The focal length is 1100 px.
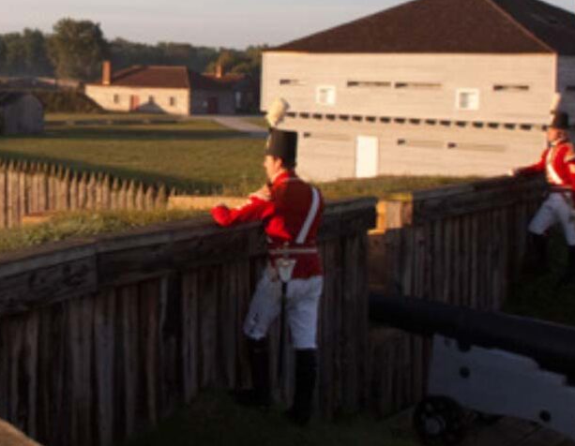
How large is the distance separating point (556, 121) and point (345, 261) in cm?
470

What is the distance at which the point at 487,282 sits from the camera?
11166 mm

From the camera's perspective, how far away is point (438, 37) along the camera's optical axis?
129 feet

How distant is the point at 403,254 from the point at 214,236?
325 cm

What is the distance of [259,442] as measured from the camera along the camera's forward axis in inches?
231

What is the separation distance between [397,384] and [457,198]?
78.8 inches

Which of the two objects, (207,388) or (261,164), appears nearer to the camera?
(207,388)

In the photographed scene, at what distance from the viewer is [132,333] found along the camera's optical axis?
608cm

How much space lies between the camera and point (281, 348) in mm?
7394

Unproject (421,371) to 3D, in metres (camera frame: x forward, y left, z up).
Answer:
(9.70, -1.18, -1.31)

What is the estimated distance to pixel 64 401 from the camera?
5.59m

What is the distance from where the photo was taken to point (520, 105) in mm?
36348

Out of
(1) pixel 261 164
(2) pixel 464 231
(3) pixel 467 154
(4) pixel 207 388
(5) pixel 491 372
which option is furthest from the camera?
(1) pixel 261 164

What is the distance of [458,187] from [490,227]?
3.67 ft

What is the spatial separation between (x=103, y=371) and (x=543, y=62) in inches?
1242

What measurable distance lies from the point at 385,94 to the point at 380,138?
5.48ft

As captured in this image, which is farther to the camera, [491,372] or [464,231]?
[464,231]

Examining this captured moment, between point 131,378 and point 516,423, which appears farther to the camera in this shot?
point 516,423

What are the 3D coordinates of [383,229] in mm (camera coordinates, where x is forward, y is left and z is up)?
(9405, -816, -52)

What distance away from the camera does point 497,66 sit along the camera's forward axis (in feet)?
120

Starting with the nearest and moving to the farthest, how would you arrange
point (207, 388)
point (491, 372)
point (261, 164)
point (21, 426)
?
point (21, 426), point (207, 388), point (491, 372), point (261, 164)

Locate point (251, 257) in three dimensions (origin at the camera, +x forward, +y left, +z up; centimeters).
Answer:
(701, 23, -22)

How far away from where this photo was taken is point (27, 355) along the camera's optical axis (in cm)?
542
